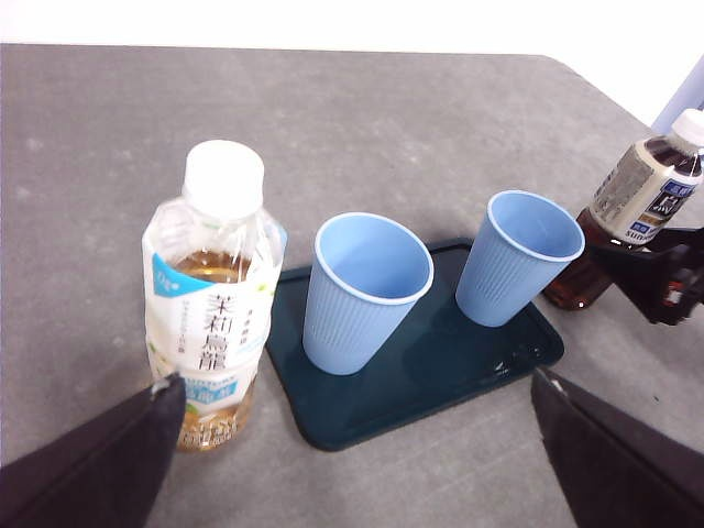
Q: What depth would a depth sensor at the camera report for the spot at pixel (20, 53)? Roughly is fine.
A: About 578 mm.
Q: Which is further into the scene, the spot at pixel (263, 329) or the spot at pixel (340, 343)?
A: The spot at pixel (340, 343).
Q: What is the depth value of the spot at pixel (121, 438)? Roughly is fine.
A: About 94 mm.
